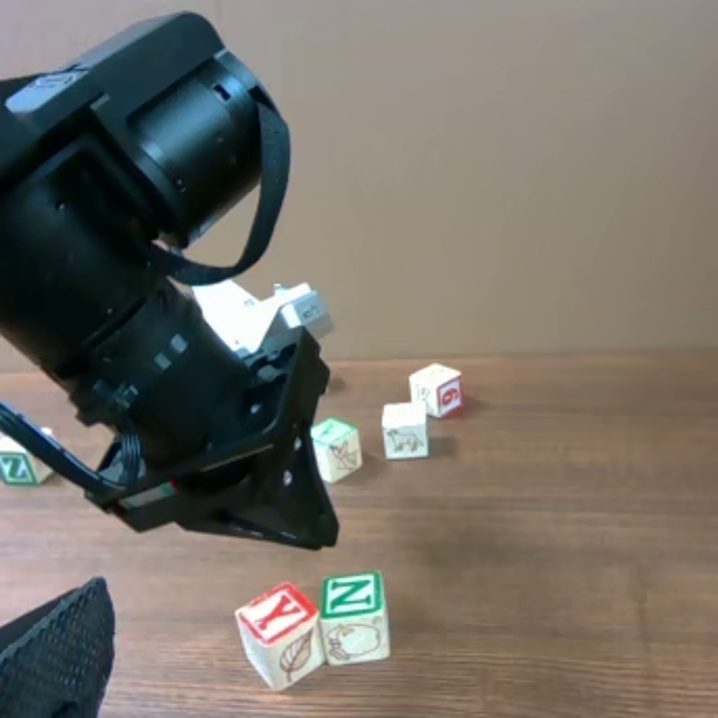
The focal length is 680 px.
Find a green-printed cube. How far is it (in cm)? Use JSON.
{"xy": [355, 627], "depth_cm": 31.9}
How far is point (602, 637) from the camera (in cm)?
32.8
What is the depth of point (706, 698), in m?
0.293
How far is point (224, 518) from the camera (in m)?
0.286
